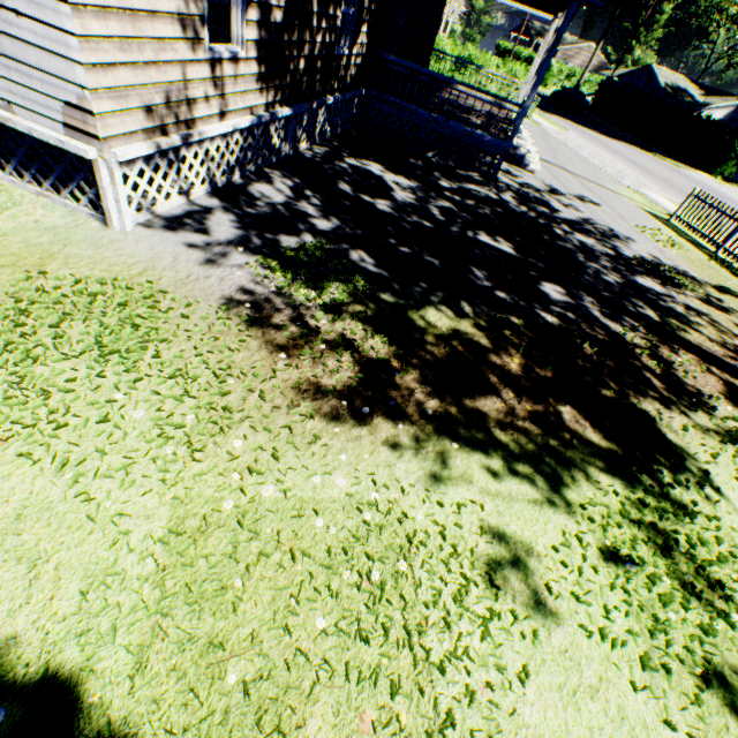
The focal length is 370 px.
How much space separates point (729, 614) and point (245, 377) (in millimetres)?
5397

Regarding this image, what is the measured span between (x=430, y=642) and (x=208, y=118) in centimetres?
749

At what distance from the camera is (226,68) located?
5859mm

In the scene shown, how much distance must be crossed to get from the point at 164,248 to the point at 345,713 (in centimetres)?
562

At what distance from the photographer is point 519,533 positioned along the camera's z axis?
3.62 m

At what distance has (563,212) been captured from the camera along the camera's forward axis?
1173 centimetres

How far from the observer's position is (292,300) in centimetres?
512

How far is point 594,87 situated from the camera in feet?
210

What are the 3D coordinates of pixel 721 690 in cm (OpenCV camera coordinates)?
(296, 270, 310)

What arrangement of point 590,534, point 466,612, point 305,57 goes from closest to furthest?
point 466,612, point 590,534, point 305,57

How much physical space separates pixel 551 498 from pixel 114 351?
488cm

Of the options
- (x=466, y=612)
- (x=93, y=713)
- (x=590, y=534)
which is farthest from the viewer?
(x=590, y=534)

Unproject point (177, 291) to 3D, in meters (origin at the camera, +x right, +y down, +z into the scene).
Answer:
(-2.47, -1.00, 4.74)

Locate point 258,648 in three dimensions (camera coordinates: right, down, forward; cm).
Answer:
(-75, 191, 252)

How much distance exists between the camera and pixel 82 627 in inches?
93.3

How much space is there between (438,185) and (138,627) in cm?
1113

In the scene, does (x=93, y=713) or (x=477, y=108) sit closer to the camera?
(x=93, y=713)

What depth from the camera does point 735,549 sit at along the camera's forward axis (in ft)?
13.7

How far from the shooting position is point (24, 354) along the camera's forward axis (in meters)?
3.58

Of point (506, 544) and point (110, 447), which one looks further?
point (506, 544)

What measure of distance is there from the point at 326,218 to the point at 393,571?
6.31m

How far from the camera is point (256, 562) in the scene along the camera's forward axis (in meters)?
2.87

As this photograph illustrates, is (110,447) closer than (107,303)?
Yes
